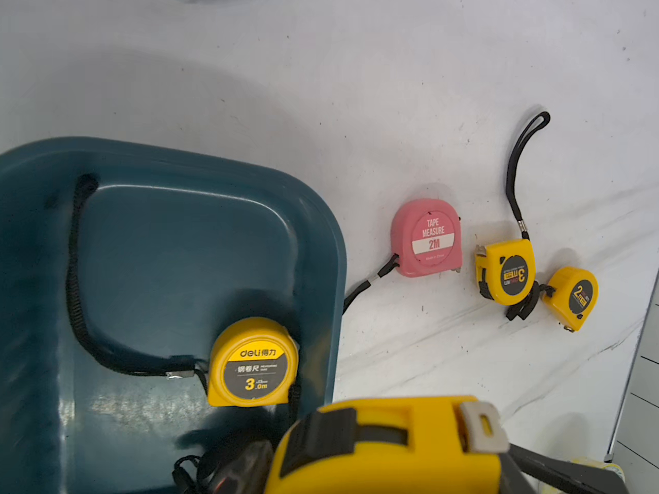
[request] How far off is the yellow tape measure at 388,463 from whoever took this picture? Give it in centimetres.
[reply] About 7.0 centimetres.
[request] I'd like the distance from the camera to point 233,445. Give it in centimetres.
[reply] It's roughly 23.6 centimetres from the lens.
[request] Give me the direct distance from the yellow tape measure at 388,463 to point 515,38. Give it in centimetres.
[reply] About 34.2 centimetres apart.
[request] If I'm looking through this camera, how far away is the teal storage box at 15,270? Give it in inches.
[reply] 6.9 inches or so.
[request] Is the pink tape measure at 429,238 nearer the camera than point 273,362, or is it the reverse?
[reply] Should be point 273,362.
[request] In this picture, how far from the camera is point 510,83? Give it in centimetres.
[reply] The depth is 29.8 centimetres.
